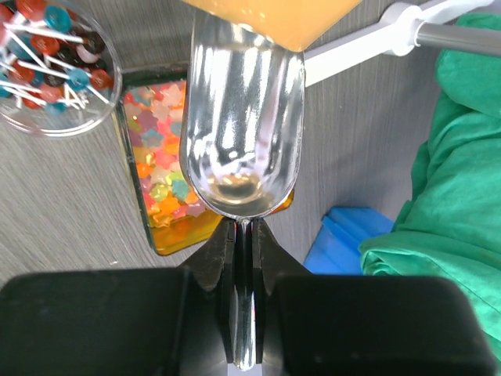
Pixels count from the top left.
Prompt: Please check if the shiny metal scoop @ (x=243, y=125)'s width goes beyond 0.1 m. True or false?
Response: false

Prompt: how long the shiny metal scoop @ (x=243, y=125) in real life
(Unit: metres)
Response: roughly 0.075 m

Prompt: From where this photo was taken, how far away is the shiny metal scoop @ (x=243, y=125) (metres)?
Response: roughly 0.128 m

